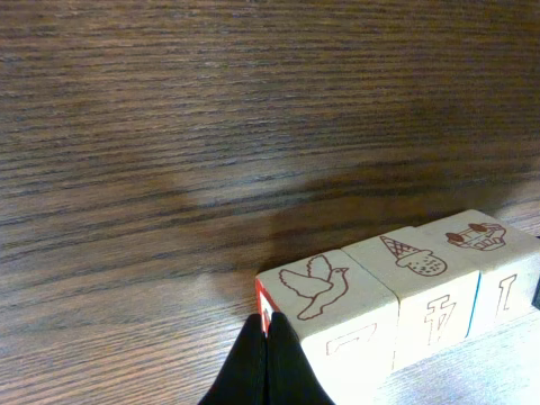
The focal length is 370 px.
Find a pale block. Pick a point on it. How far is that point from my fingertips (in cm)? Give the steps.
Where the fingertips would meet: pixel (265, 332), depth: about 9.5 cm
Pale block: pixel (428, 275), depth: about 10.6 cm
Ahead = object depth - fingertip depth = 10.6 - 9.5 = 1.1 cm
Right of the fingertips: about 4.7 cm
Down from the fingertips: about -1.3 cm
Distance = sqrt(ahead^2 + right^2 + down^2) = sqrt(1.1^2 + 4.7^2 + (-1.3)^2) = 5.0 cm
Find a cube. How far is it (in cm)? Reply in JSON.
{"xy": [340, 308], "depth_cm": 9.5}
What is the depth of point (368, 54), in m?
0.102
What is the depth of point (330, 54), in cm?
9.7
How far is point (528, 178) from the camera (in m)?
0.153
